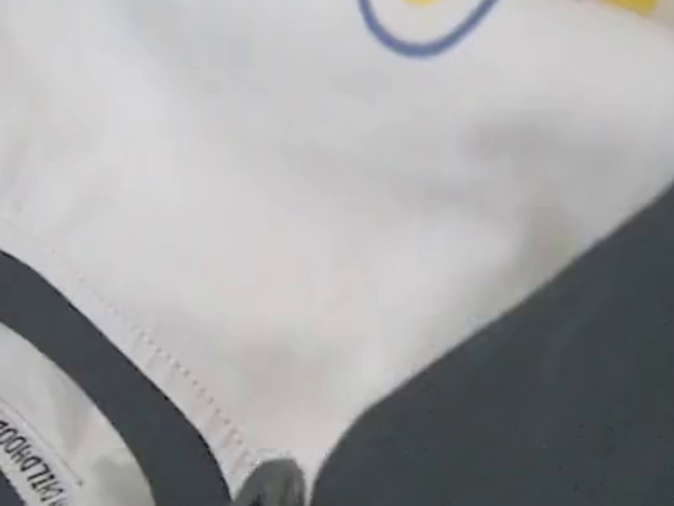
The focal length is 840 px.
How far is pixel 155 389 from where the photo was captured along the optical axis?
159mm

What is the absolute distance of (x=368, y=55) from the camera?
0.137 meters

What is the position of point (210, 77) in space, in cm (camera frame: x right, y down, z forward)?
(-2.2, -3.1, 15.9)

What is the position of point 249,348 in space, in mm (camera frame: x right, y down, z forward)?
(-16, 17, 151)

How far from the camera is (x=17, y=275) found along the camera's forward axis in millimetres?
177

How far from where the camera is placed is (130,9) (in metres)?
0.171

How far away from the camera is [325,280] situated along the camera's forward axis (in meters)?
0.144

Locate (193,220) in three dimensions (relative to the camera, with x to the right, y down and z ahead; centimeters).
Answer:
(-2.6, -0.5, 16.0)

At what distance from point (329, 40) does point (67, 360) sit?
8.1 cm

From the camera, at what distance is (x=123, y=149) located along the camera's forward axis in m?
0.170

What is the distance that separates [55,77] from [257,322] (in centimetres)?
7.1

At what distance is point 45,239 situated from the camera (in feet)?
0.579

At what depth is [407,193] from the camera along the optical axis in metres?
0.136

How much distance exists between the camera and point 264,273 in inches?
5.94

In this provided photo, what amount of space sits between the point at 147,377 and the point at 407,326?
55mm
